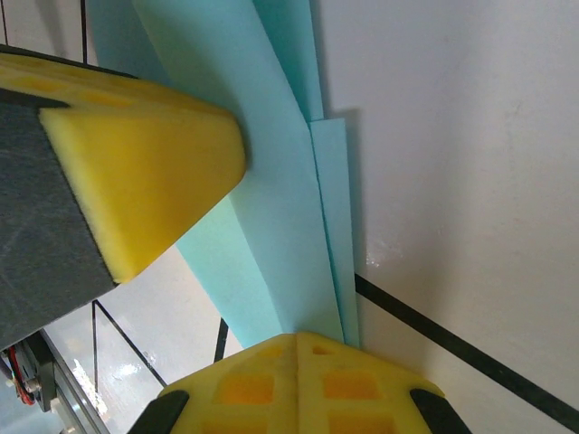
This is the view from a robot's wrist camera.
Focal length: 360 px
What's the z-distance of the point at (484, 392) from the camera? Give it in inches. 2.6 in
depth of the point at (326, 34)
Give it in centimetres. 7.1 cm
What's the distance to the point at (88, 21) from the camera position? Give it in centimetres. 13.2 cm
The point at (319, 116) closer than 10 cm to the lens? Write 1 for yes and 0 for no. 1
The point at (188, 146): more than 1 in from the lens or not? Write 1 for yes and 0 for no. 1
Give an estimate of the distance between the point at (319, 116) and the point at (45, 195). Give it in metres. 0.052 m
